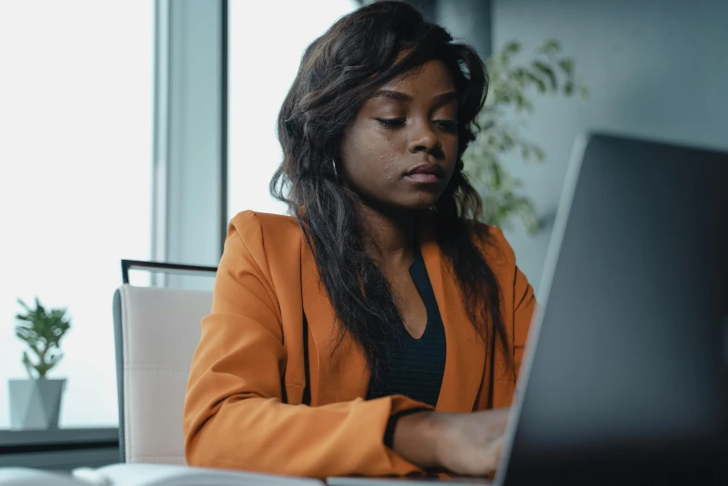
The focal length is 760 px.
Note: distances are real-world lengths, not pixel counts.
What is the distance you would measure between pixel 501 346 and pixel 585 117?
6.49 ft

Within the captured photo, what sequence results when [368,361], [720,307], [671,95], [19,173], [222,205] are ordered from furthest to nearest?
1. [671,95]
2. [222,205]
3. [19,173]
4. [368,361]
5. [720,307]

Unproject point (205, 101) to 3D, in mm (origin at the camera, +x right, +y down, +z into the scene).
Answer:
(-518, -464, 2473)

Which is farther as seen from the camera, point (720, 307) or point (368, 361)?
point (368, 361)

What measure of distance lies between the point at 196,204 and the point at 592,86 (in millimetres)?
1668

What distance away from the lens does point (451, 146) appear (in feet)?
4.16

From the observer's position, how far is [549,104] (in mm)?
3133

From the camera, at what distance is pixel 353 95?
1.26m

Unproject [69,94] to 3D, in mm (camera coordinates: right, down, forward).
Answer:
(-804, -405, 2061)

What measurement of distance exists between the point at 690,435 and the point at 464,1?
10.0 feet

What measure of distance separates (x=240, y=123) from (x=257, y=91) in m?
0.13

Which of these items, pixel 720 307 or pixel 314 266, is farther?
pixel 314 266

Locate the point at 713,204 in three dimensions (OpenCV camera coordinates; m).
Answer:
(0.23, -0.03, 0.49)

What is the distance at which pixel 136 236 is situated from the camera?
88.1 inches

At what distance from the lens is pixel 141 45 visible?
92.0 inches

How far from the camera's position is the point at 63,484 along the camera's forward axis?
0.51 meters

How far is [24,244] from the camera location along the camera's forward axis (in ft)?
6.22

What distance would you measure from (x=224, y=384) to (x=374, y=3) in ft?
2.60

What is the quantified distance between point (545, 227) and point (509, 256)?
1.68 meters

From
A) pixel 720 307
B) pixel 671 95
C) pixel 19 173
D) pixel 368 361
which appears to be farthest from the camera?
pixel 671 95

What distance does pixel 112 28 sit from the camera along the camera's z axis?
221 cm

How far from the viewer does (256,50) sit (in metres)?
2.62
